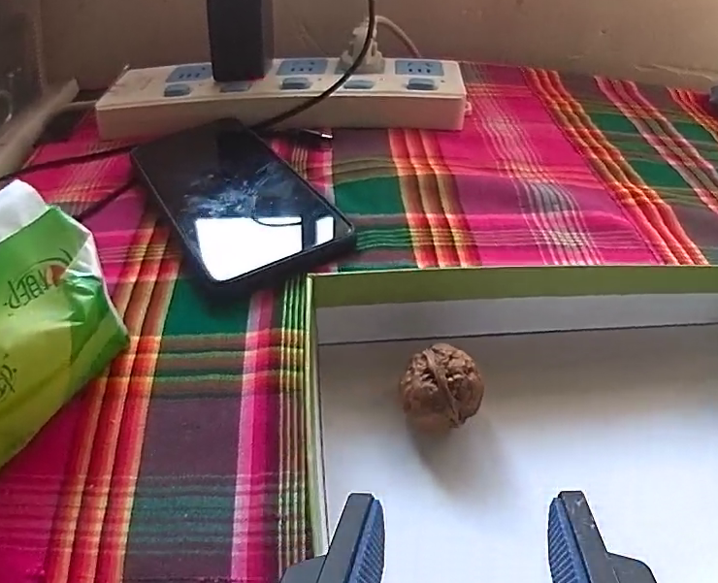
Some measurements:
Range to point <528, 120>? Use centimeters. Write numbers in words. Forty centimetres.
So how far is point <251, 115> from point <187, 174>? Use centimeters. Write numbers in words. Eight centimetres.
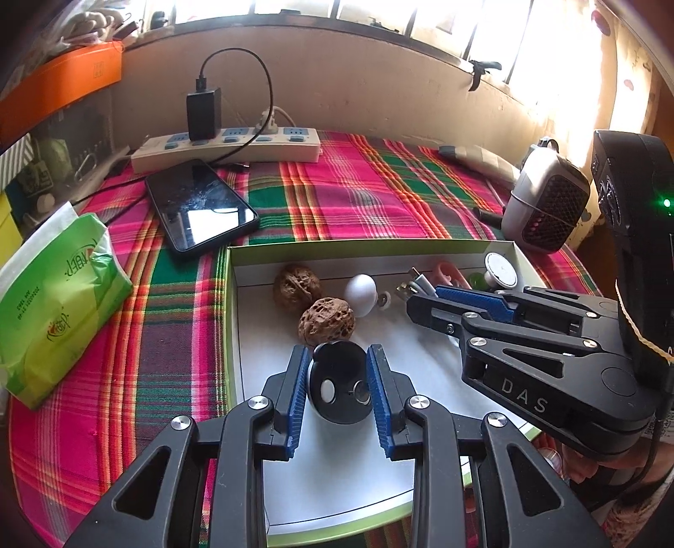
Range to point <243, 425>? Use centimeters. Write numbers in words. Seven centimetres.
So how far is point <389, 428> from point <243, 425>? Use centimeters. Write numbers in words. Four centimetres.
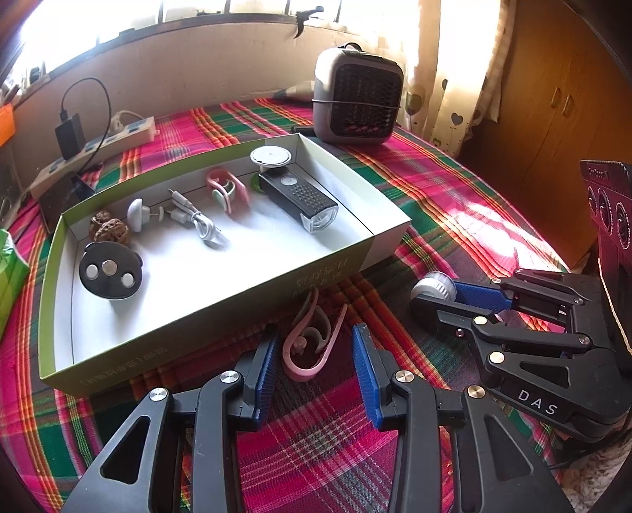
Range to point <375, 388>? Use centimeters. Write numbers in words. Seven centimetres.
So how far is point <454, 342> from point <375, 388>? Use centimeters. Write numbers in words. Ten centimetres.
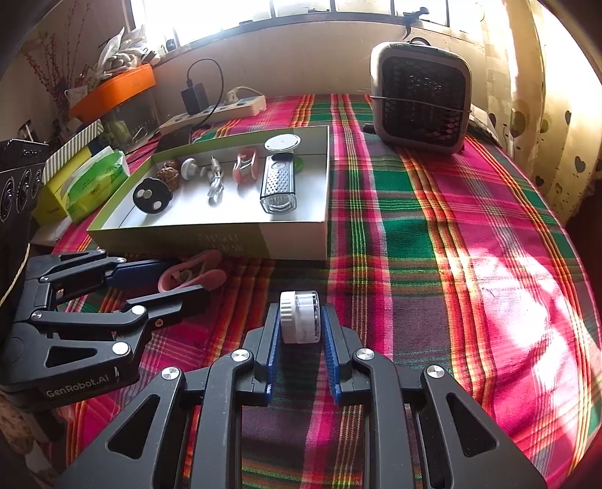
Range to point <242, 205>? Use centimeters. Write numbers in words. Twenty centimetres.
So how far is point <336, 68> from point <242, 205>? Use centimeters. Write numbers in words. Forty-six centimetres.
